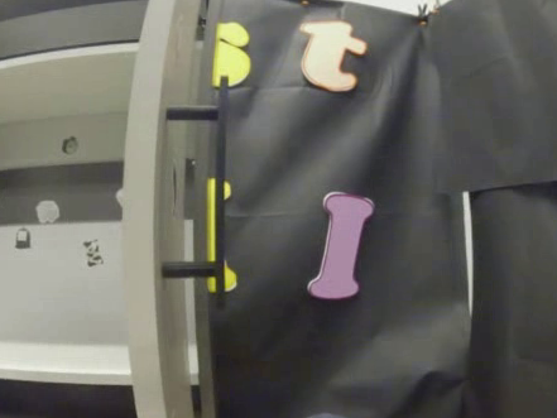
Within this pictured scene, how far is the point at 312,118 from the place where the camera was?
962 millimetres

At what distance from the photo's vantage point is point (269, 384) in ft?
2.818

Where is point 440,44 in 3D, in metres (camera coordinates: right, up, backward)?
(0.445, 0.553, -1.001)

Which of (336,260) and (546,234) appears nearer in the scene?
(546,234)

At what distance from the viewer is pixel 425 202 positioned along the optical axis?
3.191 ft

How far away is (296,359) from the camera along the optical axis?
876 millimetres

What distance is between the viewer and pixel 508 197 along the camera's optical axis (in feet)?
2.506

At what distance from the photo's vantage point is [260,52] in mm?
978

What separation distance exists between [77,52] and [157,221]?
0.383 meters

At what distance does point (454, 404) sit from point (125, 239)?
107.4 cm

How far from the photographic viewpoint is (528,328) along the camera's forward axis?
66.5 centimetres

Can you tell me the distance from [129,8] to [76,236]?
41.9cm

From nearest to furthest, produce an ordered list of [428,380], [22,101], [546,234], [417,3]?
[22,101] < [546,234] < [428,380] < [417,3]

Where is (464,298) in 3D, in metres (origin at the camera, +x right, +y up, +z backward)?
(0.488, -0.251, -0.946)

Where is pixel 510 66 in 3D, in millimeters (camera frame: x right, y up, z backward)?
(506, 391, -747)

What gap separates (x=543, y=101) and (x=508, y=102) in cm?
10.3

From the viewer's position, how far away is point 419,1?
1162 mm

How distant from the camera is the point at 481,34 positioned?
2.743ft

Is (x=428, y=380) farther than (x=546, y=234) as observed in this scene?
Yes

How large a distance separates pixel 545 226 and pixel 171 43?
75.2 centimetres

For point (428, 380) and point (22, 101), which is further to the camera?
point (428, 380)

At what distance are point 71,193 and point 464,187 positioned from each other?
2.667 feet

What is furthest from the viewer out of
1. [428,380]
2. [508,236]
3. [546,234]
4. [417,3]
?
[417,3]
